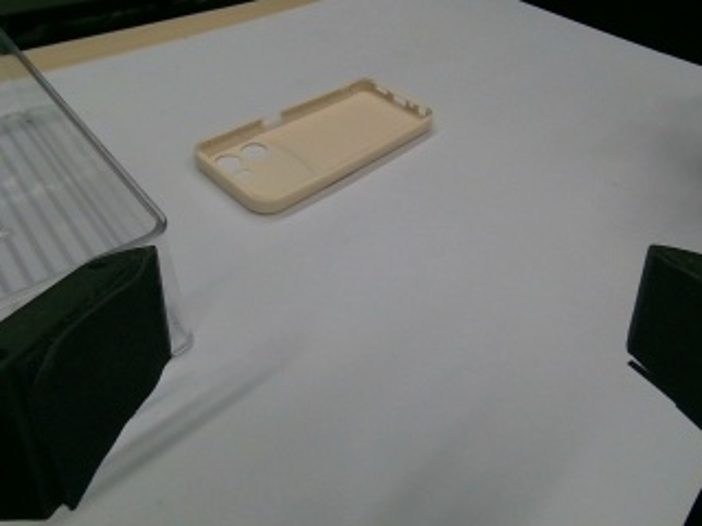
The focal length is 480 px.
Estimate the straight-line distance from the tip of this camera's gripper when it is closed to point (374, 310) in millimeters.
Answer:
133

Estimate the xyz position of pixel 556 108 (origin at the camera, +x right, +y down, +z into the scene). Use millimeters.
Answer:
(178, -134, 405)

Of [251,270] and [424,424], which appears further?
[251,270]

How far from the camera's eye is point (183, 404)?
20.2 cm

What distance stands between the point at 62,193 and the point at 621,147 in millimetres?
397

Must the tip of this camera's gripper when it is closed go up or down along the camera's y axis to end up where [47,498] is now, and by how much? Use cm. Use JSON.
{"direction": "down", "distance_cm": 2.8}

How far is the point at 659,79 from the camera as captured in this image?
461 millimetres

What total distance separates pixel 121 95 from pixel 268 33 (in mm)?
167

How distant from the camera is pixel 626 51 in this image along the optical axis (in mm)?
509

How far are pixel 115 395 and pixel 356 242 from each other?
0.208m

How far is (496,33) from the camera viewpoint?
0.512m

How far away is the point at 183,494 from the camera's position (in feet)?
0.584

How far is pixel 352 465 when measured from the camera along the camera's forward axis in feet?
0.619

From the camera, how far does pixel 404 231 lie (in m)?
0.285

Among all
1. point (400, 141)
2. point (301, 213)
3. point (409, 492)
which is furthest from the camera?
point (400, 141)

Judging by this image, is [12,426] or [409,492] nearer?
[12,426]

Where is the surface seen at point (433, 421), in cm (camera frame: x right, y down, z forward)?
(3.5, 6.8, 20.3)

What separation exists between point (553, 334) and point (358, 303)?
0.330 feet

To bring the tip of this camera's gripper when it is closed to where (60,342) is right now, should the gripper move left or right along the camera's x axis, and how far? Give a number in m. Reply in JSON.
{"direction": "left", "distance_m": 0.051}

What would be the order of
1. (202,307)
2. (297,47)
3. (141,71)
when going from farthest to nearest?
1. (297,47)
2. (141,71)
3. (202,307)

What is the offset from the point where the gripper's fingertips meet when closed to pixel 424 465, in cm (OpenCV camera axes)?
(1.6, 8.0, 7.9)

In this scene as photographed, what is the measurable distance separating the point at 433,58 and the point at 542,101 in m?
0.115

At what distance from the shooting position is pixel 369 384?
21.4cm

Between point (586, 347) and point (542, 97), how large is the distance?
268mm

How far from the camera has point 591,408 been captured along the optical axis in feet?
0.692

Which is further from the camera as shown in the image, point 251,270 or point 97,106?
point 97,106

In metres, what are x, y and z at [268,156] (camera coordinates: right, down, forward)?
(-0.056, -0.072, 0.326)
